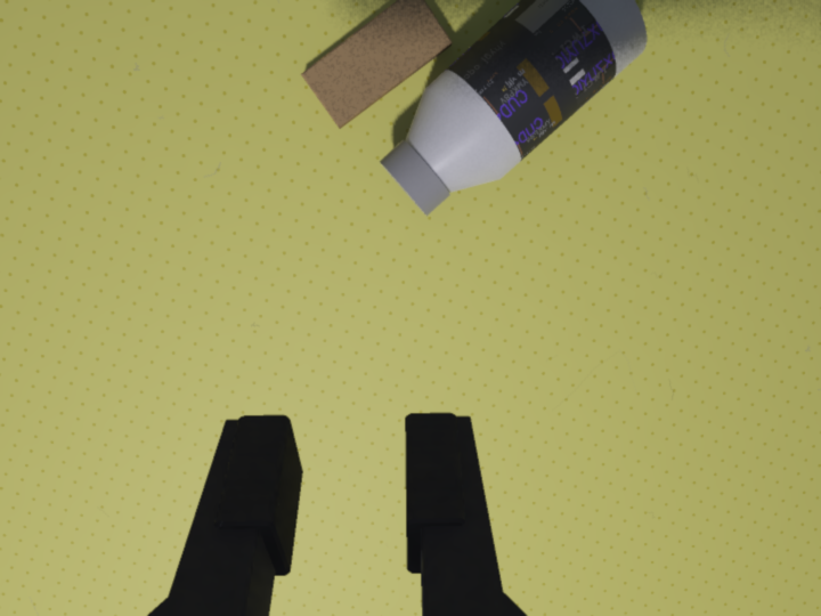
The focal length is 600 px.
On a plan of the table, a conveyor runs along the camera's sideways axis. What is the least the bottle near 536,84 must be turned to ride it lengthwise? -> 42°
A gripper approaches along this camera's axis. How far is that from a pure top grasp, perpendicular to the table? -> 11°
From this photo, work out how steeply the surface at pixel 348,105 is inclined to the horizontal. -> 0°
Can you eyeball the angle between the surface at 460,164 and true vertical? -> 54°
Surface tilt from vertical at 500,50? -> 53°
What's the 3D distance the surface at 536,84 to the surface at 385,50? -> 0.071 meters
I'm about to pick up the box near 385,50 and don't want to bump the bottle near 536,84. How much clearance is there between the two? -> 0.012 meters
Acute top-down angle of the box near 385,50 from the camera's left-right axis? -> 36°
